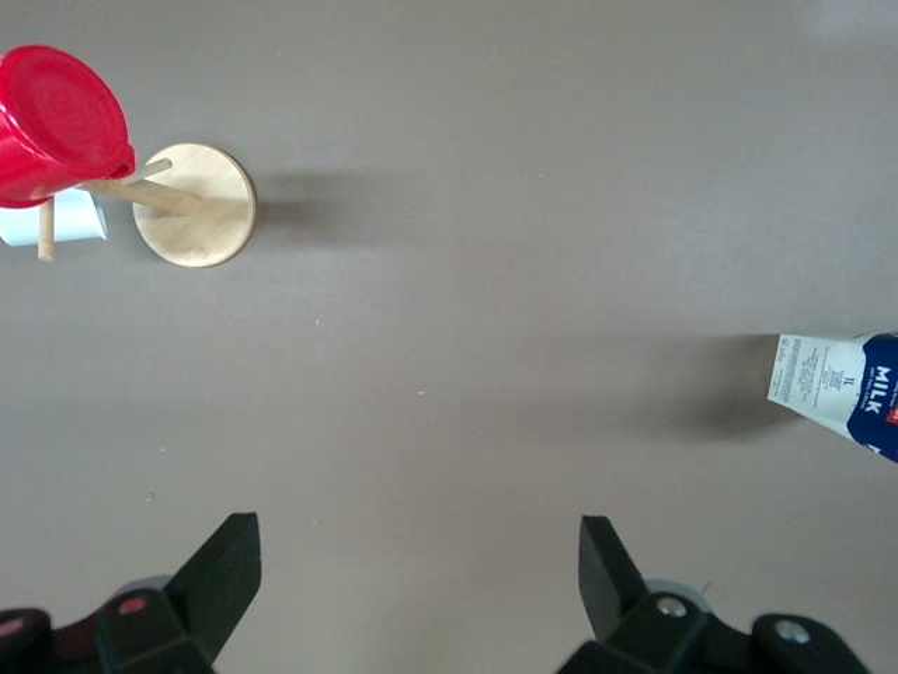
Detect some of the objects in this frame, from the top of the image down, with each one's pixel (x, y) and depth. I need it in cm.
red mug: [62, 127], 27.7 cm
milk carton: [848, 385], 46.9 cm

